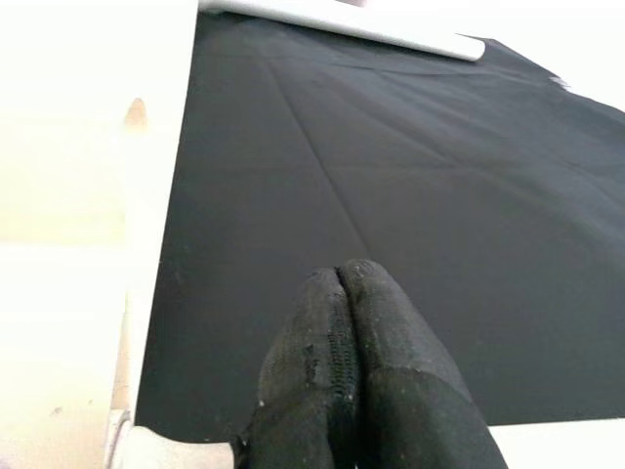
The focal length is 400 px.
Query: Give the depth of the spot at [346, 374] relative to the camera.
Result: Approx. 6.3 centimeters.
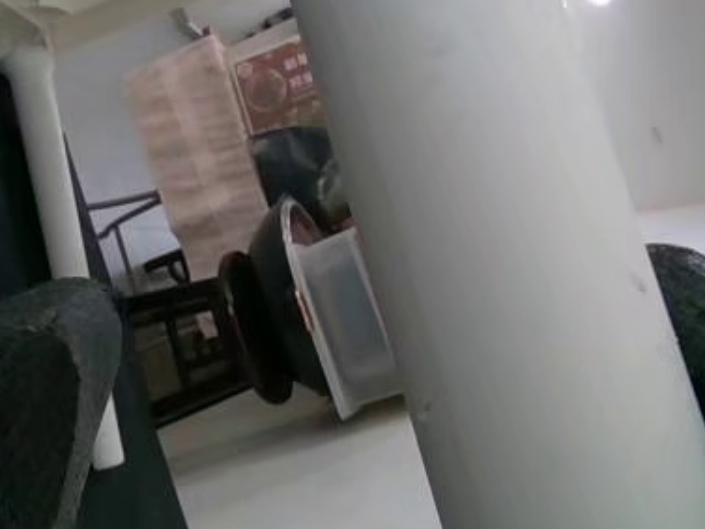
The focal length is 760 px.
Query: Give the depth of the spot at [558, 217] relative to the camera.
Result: Approx. 6.9 centimeters.
